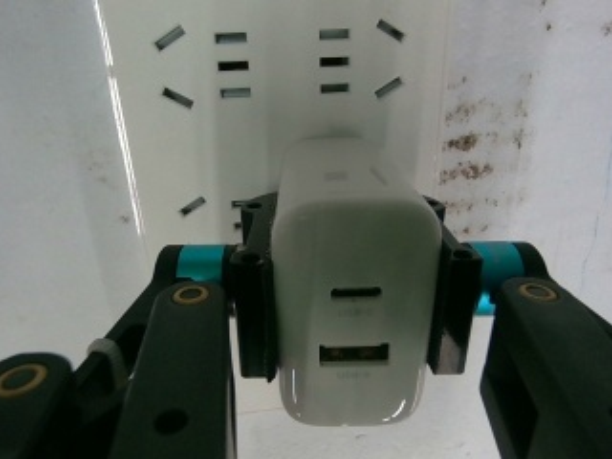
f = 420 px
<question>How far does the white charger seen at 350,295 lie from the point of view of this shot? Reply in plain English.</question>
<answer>Maybe 8.2 cm.</answer>
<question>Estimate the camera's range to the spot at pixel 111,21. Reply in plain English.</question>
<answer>It's about 9.3 cm away.</answer>
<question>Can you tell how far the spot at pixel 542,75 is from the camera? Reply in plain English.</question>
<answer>Somewhere near 14.1 cm.</answer>
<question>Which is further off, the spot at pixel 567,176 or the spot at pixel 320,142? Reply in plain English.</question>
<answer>The spot at pixel 567,176.</answer>
